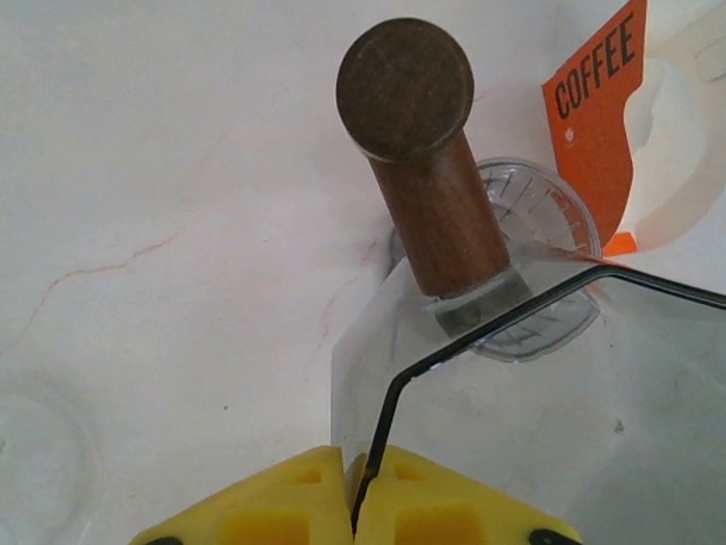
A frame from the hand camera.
**The brown wooden cylinder @ [419, 157]: less than 6.7 inches from camera?**
Yes

**Distance of the orange COFFEE packet @ [641, 104] from the lens?**
11.7 inches

**Tell me how far into the scene the spot at [185, 152] sits, measured from the camera.**
12.9 inches

**How much distance separates the camera from the spot at [145, 18]?**
12.9 inches

**Could you estimate how far the spot at [496, 53] is from the camera?**
15.3 inches

**How far from the camera would you say the spot at [62, 528] is?**
11.7 inches

**Check which of the spot at [6, 524] and the spot at [681, 206] is farther from the camera.**
The spot at [681, 206]

**How far is the spot at [42, 70] from me, looking through this camera?**
12.2 inches

